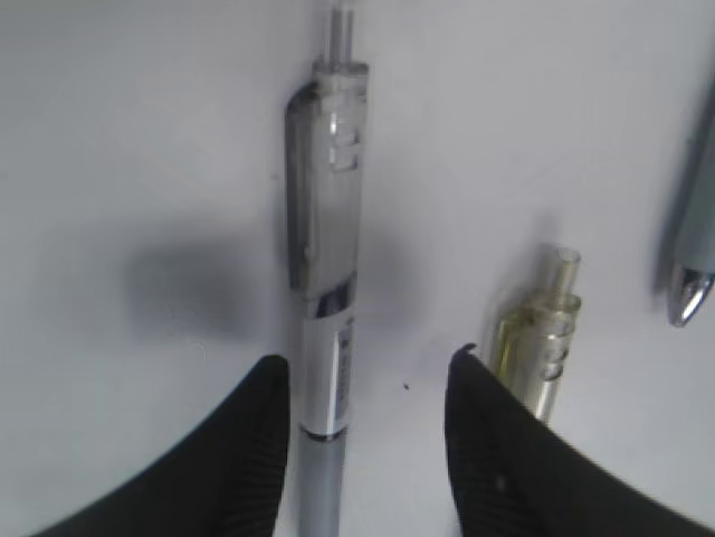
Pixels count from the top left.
Before grasping the pen at (326, 112), what lateral and vertical alignment move is needed? Roughly is fine. -> 8 millimeters left and 60 millimeters up.
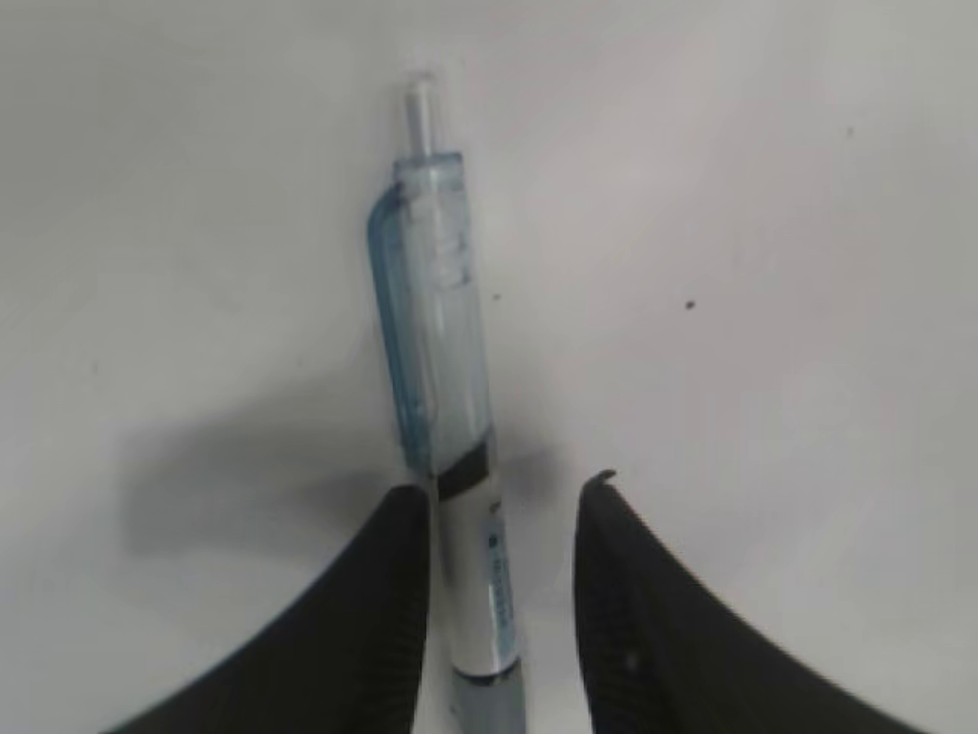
Before grasping the pen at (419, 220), what lateral and vertical alignment move is needed? Roughly is fine. -> 13 millimeters left and 50 millimeters up.
